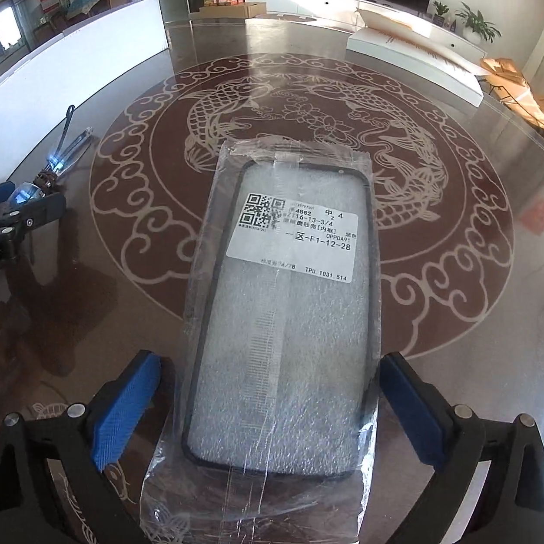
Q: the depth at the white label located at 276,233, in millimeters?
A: The depth is 124 mm.
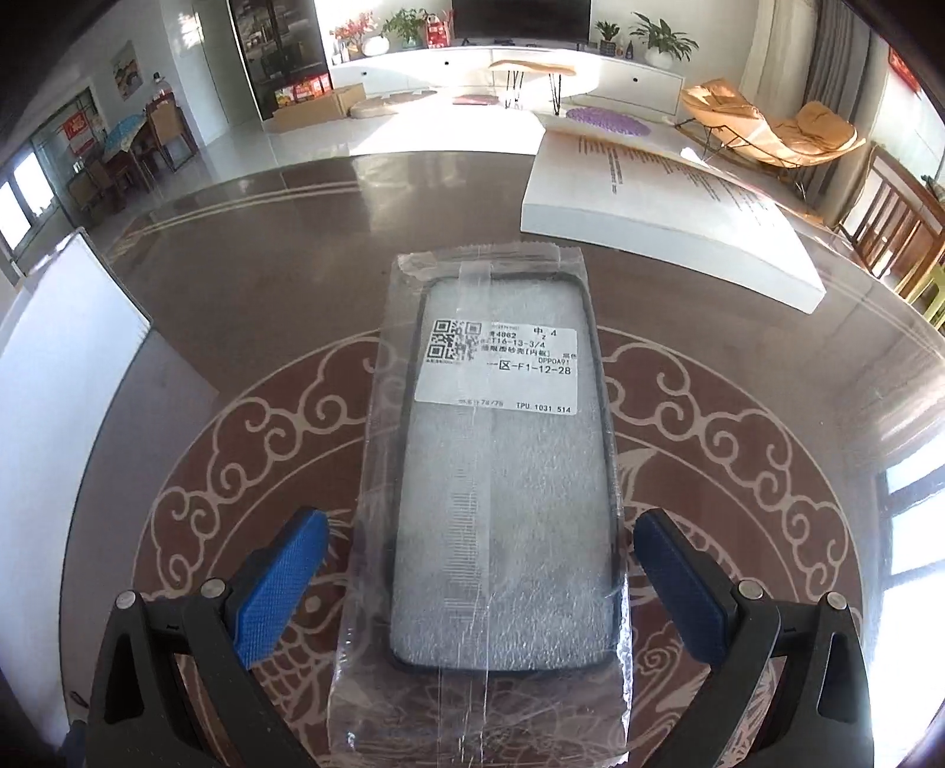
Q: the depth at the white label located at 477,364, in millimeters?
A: The depth is 135 mm.
